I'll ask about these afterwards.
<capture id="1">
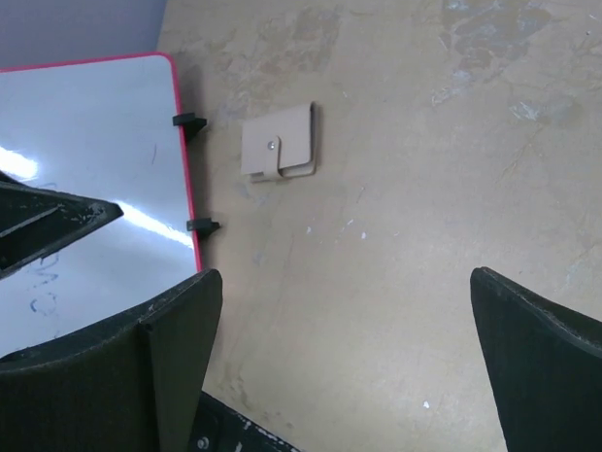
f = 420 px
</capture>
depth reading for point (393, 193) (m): 0.398
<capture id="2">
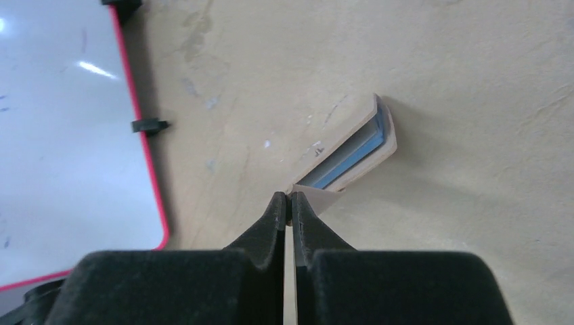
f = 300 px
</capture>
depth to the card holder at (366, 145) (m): 0.228
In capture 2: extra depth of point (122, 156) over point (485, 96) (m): 0.159
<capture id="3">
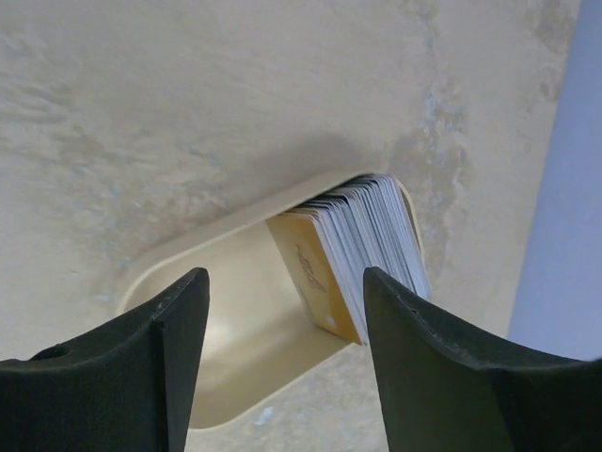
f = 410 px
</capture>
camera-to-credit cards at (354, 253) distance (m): 0.226
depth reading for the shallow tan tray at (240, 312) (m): 0.263
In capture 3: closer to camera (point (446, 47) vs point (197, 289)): point (197, 289)
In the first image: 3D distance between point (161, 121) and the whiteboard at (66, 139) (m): 0.121
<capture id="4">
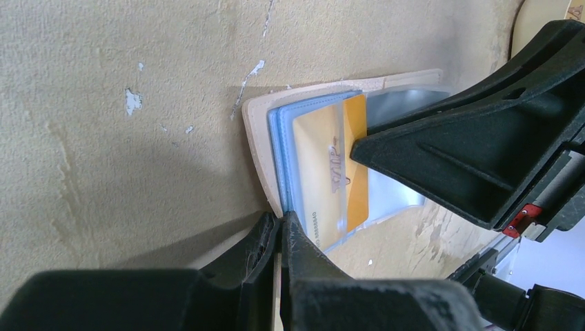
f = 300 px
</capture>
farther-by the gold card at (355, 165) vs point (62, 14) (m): 0.095
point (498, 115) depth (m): 0.139
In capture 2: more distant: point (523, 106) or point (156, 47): point (156, 47)
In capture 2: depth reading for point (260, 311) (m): 0.053
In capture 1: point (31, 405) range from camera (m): 0.065
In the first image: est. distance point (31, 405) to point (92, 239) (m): 0.534
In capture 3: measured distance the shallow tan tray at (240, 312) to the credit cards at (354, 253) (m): 0.088
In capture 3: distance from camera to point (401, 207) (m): 0.238
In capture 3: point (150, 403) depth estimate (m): 0.086
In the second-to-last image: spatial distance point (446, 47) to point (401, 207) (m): 0.155
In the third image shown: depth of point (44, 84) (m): 0.198
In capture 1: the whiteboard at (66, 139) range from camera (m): 0.583
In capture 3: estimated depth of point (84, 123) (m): 0.208
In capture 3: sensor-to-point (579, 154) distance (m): 0.391
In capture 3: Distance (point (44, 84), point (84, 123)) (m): 0.024
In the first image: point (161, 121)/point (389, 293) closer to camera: point (389, 293)
